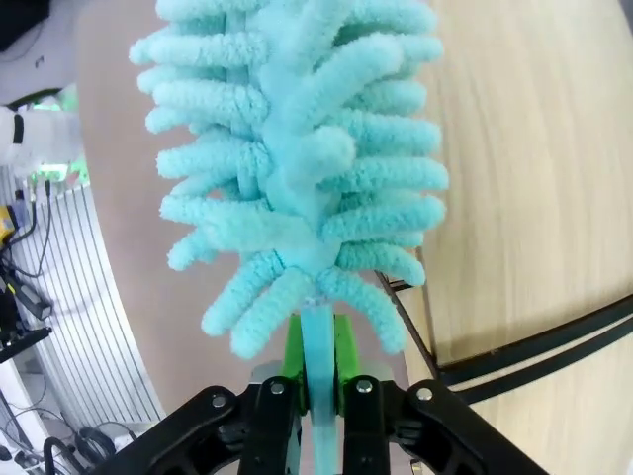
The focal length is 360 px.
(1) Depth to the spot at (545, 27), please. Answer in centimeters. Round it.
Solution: About 14 cm from the camera.
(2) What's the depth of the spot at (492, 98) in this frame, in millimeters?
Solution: Somewhere near 155 mm.
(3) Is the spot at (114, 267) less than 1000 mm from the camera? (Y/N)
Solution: Y.
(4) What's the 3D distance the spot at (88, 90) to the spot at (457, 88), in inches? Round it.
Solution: Approximately 24 in.
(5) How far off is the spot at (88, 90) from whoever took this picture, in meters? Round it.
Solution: Around 0.50 m.
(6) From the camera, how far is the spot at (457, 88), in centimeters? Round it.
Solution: Somewhere near 16 cm.
